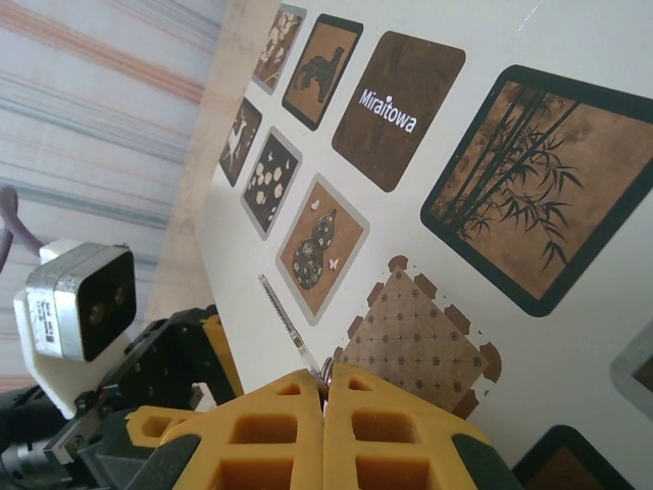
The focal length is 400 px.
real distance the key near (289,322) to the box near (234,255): 6 cm
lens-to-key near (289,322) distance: 13 cm
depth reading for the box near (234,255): 19 cm
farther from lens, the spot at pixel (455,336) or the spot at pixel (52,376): the spot at pixel (52,376)
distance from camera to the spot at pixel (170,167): 68 cm
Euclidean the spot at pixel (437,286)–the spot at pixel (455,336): 1 cm
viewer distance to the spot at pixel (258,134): 19 cm
